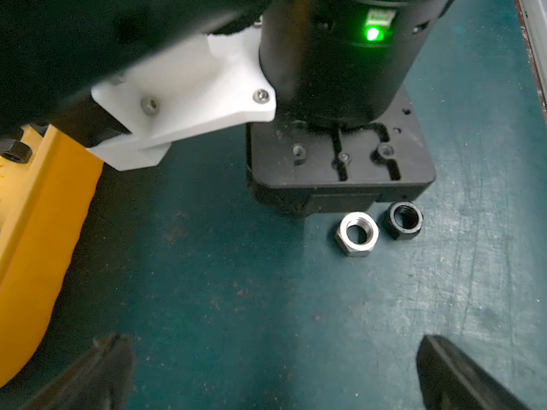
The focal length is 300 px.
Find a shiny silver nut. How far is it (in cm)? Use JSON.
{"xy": [359, 224], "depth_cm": 19.6}
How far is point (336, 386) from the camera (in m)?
0.163
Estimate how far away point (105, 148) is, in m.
0.111
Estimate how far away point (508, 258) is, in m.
0.188
